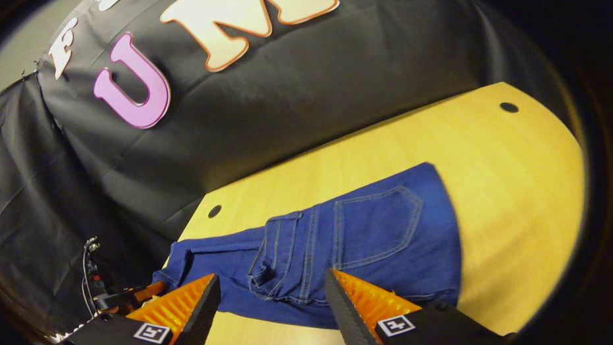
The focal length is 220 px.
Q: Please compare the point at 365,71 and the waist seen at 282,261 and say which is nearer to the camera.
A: the waist seen at 282,261
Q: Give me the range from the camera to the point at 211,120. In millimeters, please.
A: about 521mm
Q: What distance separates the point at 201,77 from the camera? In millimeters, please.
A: about 443mm
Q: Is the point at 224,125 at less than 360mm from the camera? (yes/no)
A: no
